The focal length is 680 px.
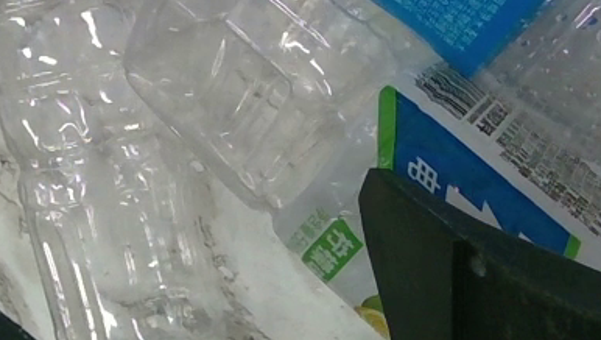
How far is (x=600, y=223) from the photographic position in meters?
0.155

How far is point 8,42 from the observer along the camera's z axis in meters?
0.301

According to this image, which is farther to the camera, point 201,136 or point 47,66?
point 47,66

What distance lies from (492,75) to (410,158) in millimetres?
33

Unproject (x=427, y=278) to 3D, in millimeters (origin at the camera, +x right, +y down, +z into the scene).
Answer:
(20, 17, 117)

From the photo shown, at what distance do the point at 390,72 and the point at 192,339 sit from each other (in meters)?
0.182

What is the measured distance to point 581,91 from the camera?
17.6 cm

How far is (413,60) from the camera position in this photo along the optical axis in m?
0.163

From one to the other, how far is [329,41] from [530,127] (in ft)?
0.164

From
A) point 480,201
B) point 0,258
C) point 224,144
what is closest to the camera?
point 480,201

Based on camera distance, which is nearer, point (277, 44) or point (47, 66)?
point (277, 44)

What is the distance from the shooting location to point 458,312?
106mm

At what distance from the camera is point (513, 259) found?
9.9 centimetres

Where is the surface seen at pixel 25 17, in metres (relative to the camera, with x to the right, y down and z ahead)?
(-0.127, -0.070, 0.291)

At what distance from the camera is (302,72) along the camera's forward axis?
16.4 centimetres

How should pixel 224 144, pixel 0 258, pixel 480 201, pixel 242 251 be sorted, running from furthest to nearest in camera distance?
pixel 0 258 → pixel 242 251 → pixel 224 144 → pixel 480 201

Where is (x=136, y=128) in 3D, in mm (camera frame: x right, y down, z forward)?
(-70, -17, 279)

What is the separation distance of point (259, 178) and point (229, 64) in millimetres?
30

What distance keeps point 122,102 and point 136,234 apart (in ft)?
0.201

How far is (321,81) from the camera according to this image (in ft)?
0.534

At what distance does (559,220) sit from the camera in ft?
0.502

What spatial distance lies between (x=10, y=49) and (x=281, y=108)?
19.3 cm

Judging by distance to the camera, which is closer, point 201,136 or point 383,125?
point 383,125
